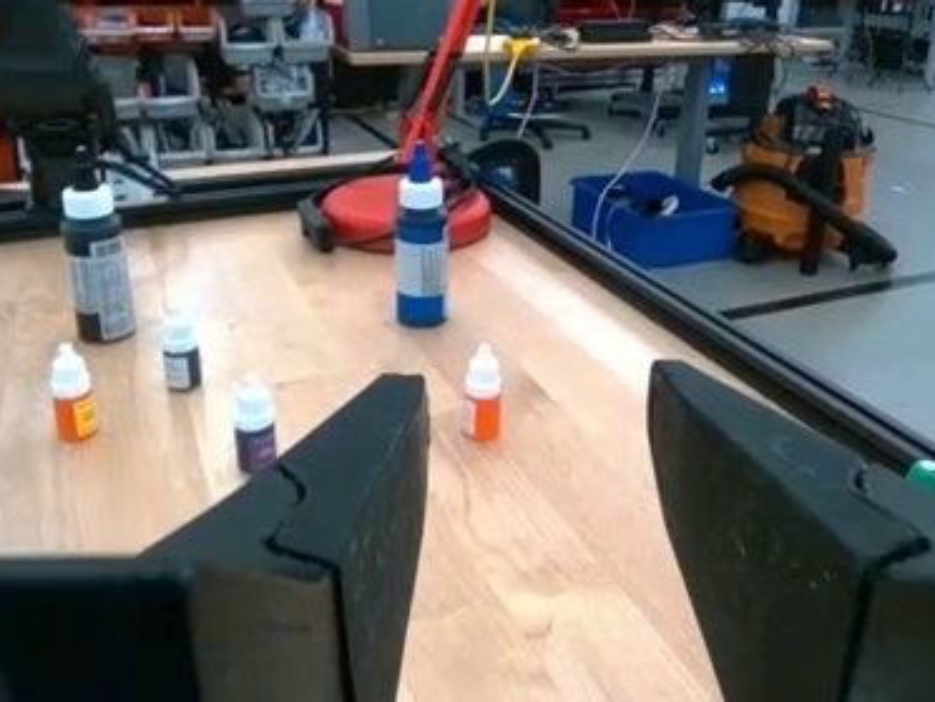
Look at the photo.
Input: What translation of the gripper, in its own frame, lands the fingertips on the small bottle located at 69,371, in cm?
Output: 20.5 centimeters to the left, then 14.0 centimeters down, then 25.9 centimeters forward.
